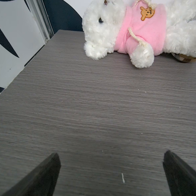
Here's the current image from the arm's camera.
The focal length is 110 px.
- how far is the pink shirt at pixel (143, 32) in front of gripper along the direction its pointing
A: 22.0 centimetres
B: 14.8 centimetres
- A
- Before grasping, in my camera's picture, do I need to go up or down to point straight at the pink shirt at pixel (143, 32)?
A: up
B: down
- A
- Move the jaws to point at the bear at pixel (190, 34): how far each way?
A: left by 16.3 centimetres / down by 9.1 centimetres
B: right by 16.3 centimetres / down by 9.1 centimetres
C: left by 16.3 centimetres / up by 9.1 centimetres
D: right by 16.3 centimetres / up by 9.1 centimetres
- D
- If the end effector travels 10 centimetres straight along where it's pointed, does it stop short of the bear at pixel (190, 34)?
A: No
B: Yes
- B
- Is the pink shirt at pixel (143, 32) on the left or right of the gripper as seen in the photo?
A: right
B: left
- A
